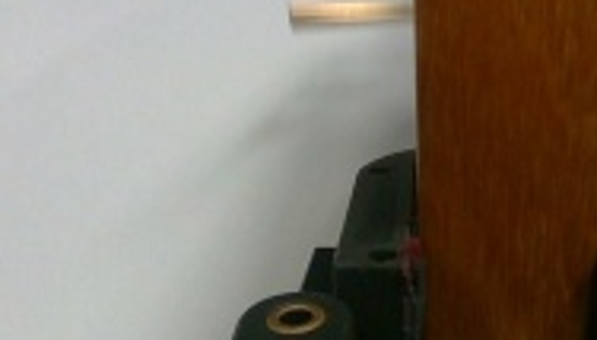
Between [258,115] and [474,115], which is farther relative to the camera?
[258,115]

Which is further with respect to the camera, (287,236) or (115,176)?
(115,176)

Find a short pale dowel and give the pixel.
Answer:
(350,11)

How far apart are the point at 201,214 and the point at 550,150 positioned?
186mm

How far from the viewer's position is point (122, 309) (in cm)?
22.6

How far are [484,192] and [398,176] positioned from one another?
2.4 cm

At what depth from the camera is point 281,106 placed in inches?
10.97

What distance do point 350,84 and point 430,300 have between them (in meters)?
0.21

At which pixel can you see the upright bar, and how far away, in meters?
(528, 46), 0.068 meters

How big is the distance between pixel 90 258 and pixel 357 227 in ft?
0.57

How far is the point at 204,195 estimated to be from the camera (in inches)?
9.97

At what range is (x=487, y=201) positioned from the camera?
7.5 cm

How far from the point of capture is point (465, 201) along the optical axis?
0.08 metres

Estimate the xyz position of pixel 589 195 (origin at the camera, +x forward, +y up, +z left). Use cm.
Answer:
(7.3, -0.3, -3.3)

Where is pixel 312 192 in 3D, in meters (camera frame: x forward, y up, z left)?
(0.247, -0.008, -0.006)

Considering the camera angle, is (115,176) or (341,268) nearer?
(341,268)

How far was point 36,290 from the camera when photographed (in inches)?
9.26

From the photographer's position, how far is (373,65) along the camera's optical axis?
11.38 inches

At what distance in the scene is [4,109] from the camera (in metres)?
0.30
